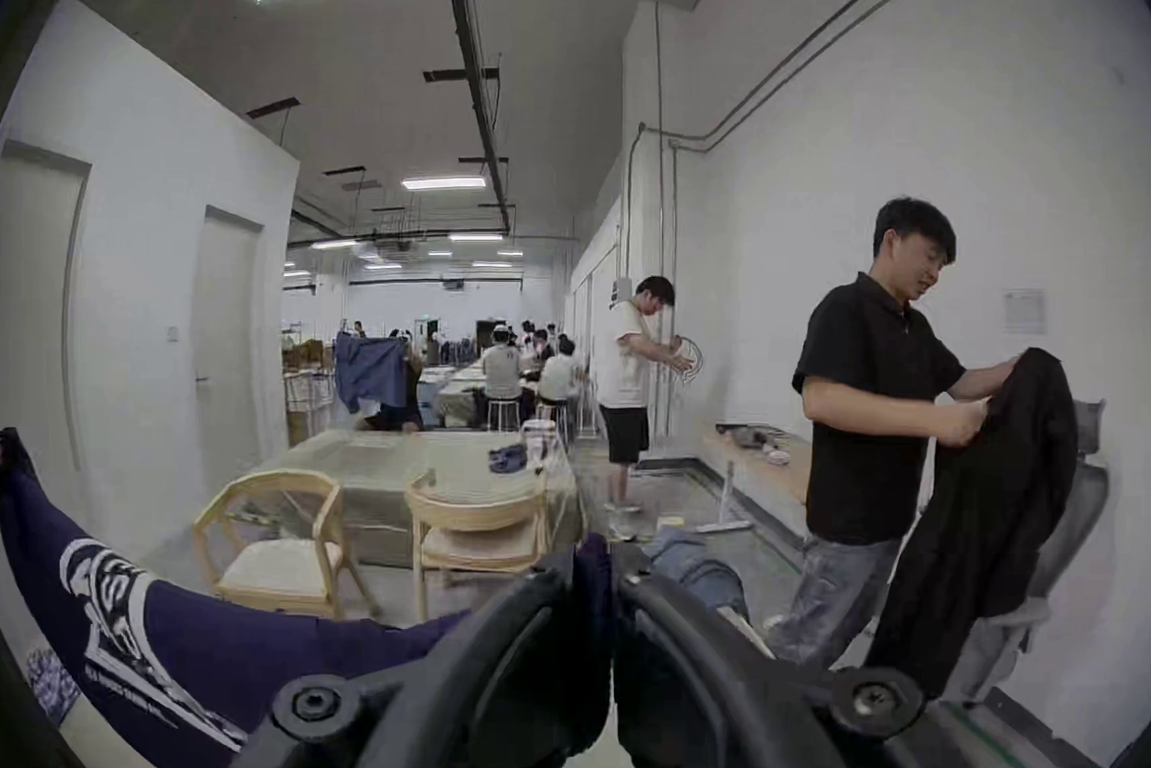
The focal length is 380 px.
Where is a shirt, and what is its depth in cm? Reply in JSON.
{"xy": [622, 370], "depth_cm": 248.8}
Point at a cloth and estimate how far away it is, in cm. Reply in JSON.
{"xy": [870, 342], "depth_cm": 76.7}
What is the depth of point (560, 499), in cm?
181.7
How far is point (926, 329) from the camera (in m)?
0.811
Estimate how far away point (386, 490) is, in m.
1.637
